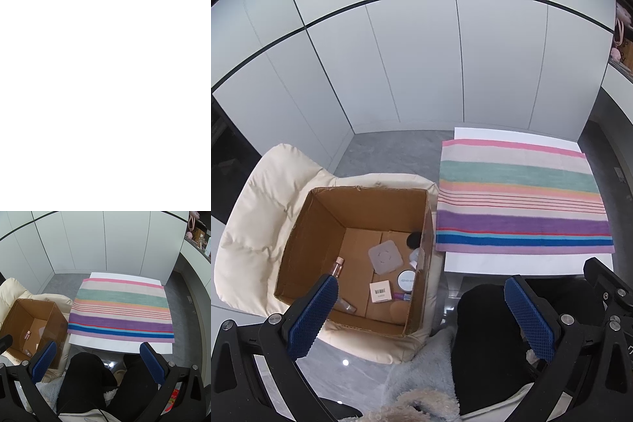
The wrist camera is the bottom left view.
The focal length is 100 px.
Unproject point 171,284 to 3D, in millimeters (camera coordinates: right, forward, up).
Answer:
(1065, 1296, 498)

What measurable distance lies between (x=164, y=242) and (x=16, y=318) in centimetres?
148.6

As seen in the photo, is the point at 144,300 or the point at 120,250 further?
the point at 120,250

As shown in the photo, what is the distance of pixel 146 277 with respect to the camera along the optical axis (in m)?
1.252

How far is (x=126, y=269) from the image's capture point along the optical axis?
121.4 centimetres

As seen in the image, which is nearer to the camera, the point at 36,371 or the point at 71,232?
the point at 36,371

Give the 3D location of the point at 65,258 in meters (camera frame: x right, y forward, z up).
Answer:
(-0.555, 1.172, 0.832)

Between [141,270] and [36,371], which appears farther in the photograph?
[141,270]

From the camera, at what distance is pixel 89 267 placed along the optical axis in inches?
50.89

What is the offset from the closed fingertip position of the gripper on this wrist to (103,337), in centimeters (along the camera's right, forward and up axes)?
(0.0, 34.9, -6.8)

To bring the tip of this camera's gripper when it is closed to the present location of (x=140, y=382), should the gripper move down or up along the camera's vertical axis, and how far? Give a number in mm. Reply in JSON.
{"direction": "down", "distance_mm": 202}

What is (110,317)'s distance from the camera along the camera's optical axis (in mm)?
529

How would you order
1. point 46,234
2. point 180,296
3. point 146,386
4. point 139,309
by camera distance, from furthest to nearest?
point 180,296
point 46,234
point 139,309
point 146,386

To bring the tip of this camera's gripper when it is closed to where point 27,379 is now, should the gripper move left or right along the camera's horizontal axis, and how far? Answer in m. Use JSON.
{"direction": "left", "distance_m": 0.044}

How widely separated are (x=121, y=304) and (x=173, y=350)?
2.701ft

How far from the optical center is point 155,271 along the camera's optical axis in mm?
1120

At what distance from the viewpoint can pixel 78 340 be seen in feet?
1.549

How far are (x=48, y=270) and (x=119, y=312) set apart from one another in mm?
1402

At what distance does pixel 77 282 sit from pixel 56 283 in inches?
13.70

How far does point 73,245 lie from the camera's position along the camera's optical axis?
38.60 inches

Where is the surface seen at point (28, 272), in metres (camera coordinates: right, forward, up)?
(-0.956, 0.881, 0.555)

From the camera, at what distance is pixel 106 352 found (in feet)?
2.960

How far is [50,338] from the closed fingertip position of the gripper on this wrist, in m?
0.311

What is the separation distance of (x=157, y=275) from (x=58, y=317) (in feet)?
4.406

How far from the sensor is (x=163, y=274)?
113.1cm

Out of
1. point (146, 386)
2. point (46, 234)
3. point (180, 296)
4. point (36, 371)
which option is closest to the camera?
point (36, 371)

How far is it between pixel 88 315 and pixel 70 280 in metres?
1.062
